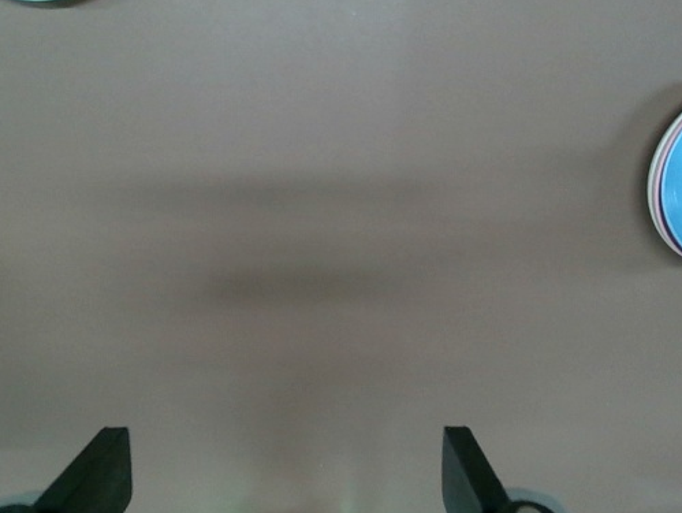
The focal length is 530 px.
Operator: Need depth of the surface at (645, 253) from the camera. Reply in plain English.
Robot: From the lens, the surface at (645, 253) is about 0.584m away.
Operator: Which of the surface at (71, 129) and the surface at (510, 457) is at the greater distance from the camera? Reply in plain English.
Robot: Ranking the surface at (71, 129) and the surface at (510, 457) by depth, the farther comes out as the surface at (510, 457).
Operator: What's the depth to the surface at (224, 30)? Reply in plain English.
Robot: Along the camera's viewing axis, the surface at (224, 30) is 0.475m out.
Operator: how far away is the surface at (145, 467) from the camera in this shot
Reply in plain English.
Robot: The z-distance from the camera to the surface at (145, 467) is 0.632m.
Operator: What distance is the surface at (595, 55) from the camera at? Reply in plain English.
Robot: The depth at the surface at (595, 55) is 0.508m.
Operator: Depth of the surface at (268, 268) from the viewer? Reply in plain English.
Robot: The depth of the surface at (268, 268) is 0.556m.
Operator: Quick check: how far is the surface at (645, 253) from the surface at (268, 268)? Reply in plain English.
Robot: The surface at (645, 253) and the surface at (268, 268) sit about 0.408m from each other.
